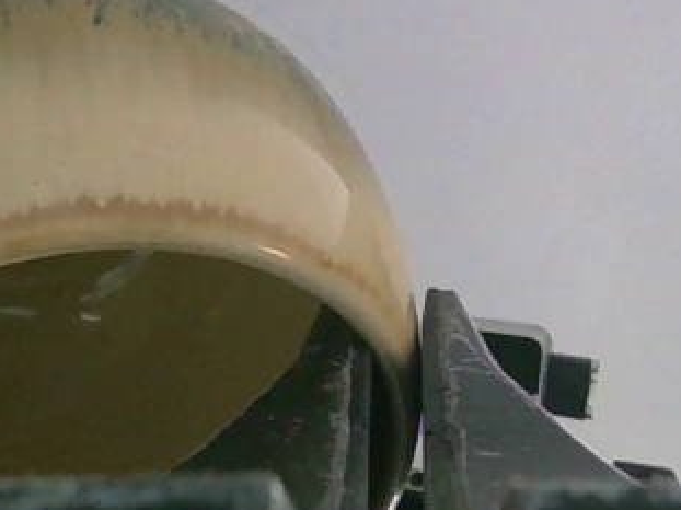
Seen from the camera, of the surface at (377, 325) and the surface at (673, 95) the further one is the surface at (673, 95).
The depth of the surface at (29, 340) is 16.4 centimetres.
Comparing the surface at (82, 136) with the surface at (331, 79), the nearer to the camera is the surface at (82, 136).
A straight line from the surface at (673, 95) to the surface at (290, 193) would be 73.4 centimetres long.
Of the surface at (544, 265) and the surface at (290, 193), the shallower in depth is the surface at (290, 193).
